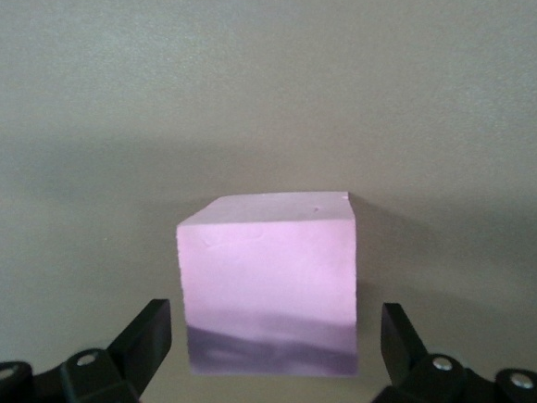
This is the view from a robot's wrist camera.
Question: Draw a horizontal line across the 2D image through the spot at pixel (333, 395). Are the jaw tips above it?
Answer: Yes.

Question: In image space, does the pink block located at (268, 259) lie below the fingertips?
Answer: No.

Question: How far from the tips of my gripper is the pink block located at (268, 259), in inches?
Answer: The gap is 2.2 in.

